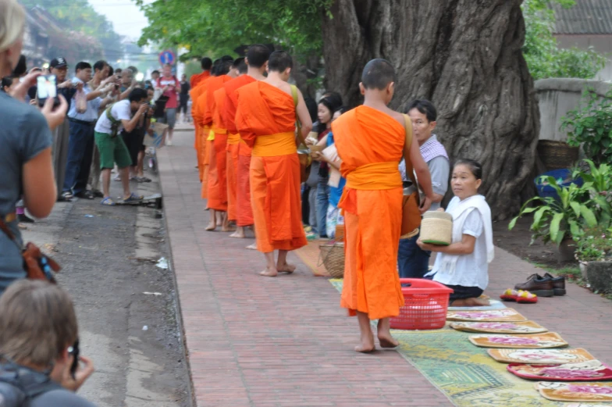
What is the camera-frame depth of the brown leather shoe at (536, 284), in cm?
1372.8
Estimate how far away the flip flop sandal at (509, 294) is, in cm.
1330.4
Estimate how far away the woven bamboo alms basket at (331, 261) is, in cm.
1469.0
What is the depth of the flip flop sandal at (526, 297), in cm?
1319.0
